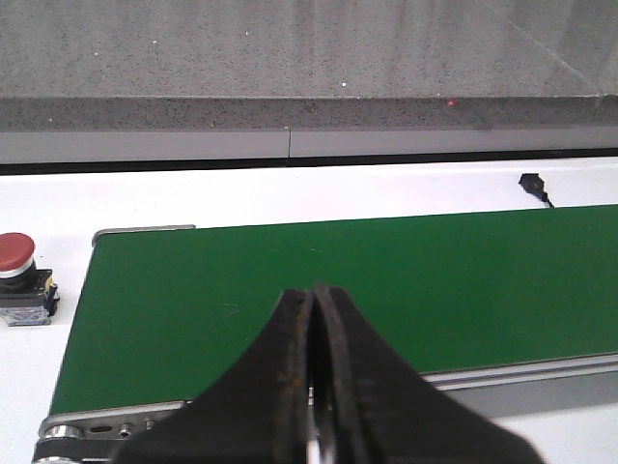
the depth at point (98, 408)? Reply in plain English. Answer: Point (98, 408) sits about 27.4 centimetres away.
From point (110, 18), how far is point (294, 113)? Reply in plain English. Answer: Around 33.9 centimetres.
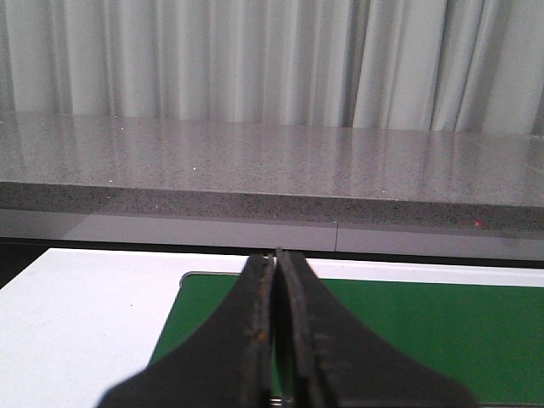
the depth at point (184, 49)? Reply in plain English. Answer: Point (184, 49) sits about 114.3 centimetres away.
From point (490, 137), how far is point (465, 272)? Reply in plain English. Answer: Around 67.3 centimetres.
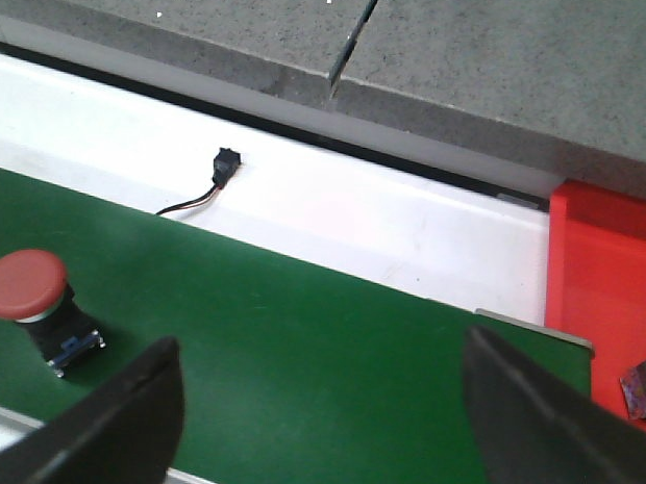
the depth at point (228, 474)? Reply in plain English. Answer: Point (228, 474) sits about 27.4 centimetres away.
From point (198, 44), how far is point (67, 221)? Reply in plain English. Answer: Around 19.9 centimetres.
